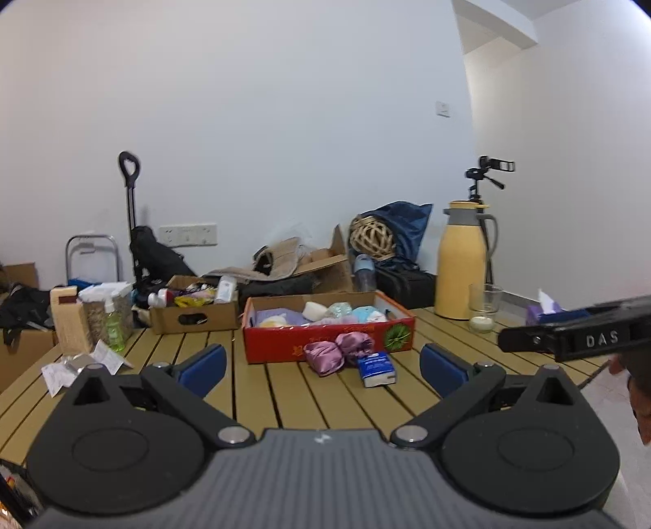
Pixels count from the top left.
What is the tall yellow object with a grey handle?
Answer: It is a jug, like a thermal carafe.
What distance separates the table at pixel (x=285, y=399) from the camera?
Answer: around 0.422 meters
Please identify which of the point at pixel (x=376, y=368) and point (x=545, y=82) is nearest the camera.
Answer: the point at pixel (x=376, y=368)
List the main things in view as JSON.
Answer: ["slatted wooden table", "red cardboard box", "brown cardboard boxes", "purple bundles", "small blue and white box", "yellow jug", "glass", "green bottle", "tripod", "wall sockets", "robot gripper"]
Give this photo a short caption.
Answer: A black gripper faces a slatted wooden table cluttered with boxes and household items against a white wall.
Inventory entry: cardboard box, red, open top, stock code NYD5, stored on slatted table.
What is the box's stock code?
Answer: The box's stock code is NYD5.
